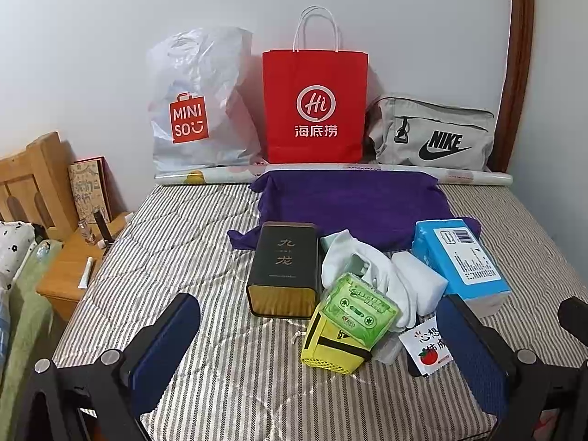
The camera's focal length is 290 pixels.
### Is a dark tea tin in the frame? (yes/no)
yes

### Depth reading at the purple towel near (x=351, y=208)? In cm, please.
53.2

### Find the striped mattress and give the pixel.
(x=175, y=255)

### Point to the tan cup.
tan cup not visible

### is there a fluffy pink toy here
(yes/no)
no

